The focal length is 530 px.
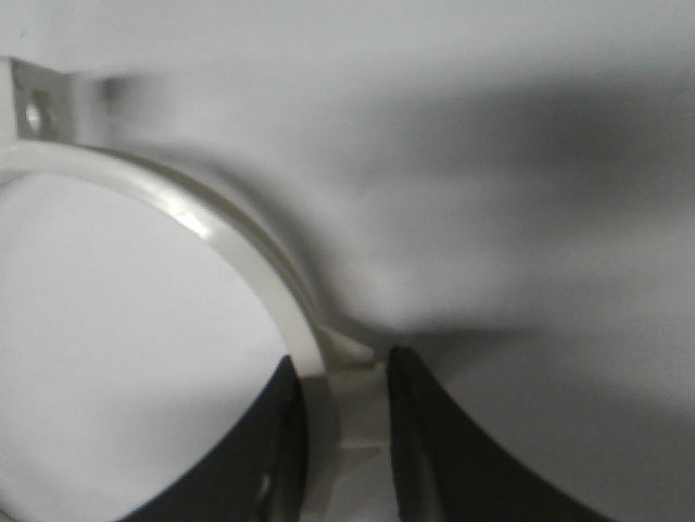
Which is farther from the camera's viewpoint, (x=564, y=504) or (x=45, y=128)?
(x=45, y=128)

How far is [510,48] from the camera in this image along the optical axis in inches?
4.59

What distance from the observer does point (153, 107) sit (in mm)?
128

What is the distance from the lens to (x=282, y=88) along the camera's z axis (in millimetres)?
124

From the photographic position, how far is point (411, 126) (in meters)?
0.121

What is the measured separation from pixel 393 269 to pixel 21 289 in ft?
0.317

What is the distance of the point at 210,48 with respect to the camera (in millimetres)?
125

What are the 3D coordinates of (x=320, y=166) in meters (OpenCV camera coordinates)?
(-0.005, -0.019, 0.125)

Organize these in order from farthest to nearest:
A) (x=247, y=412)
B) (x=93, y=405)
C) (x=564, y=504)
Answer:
(x=93, y=405) → (x=247, y=412) → (x=564, y=504)

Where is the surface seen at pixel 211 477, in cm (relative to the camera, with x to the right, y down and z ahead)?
(-1.7, 3.0, 7.1)

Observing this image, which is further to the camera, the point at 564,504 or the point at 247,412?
the point at 247,412

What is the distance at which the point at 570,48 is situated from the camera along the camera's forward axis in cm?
11.5

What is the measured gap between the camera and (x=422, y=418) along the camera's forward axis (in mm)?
85

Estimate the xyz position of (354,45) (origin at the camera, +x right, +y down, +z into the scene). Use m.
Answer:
(0.002, -0.046, 0.121)

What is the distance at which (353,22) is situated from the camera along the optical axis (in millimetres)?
120

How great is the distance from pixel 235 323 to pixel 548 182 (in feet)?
0.265

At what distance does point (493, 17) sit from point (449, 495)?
0.097 meters

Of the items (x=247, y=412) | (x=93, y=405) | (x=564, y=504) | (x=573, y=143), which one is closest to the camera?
(x=564, y=504)

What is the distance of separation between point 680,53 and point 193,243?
4.54 inches

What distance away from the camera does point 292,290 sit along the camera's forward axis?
10.4 centimetres

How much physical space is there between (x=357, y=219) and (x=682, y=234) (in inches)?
2.76

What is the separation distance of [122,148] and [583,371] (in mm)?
120

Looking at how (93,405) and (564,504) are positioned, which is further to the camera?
(93,405)
